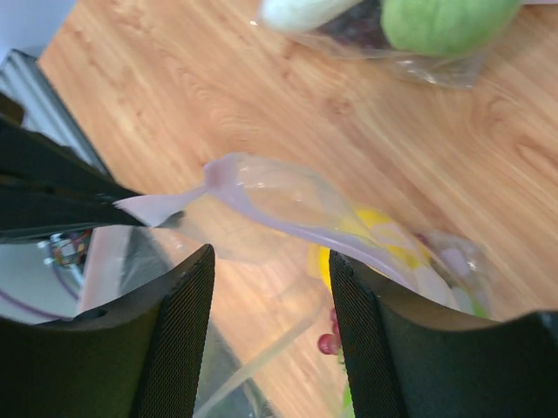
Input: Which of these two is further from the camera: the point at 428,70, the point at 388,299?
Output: the point at 428,70
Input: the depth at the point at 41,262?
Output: approximately 51.1 cm
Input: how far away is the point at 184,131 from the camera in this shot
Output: approximately 42.0 cm
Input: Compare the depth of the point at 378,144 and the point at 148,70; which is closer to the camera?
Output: the point at 378,144
